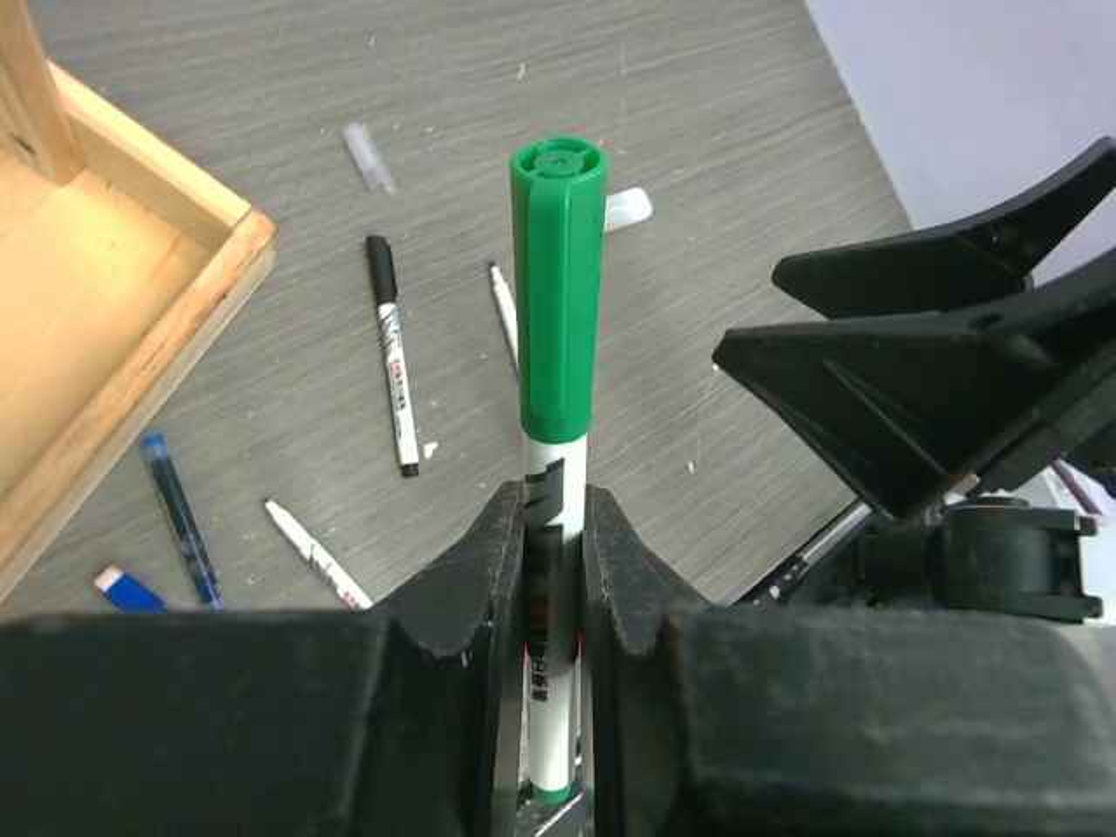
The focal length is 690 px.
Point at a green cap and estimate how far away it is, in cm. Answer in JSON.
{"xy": [560, 175], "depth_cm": 8.4}
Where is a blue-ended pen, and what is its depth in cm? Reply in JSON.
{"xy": [152, 445], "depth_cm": 33.0}
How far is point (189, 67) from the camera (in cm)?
37.4
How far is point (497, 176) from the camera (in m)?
0.448
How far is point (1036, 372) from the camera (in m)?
0.175
